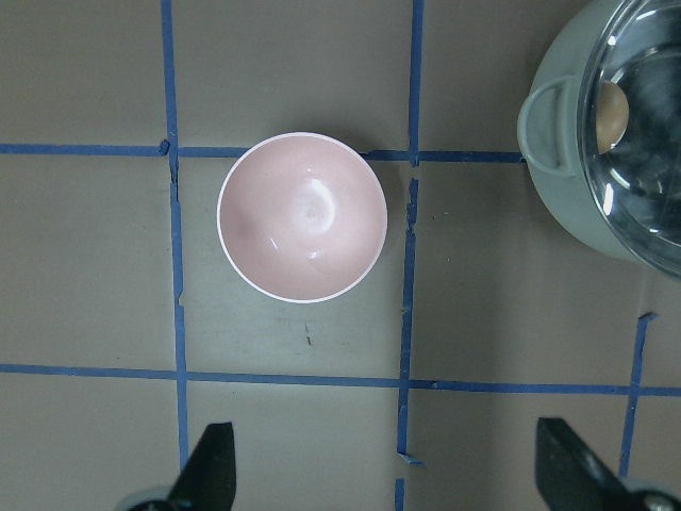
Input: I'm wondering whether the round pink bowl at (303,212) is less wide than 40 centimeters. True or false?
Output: true
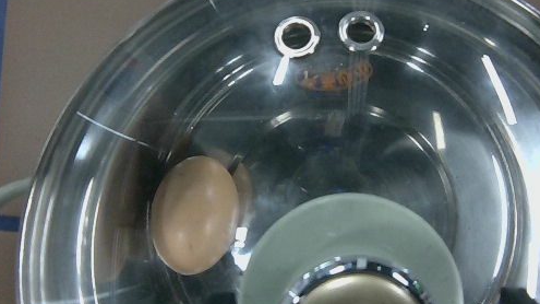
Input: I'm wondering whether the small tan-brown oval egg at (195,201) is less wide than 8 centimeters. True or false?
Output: true
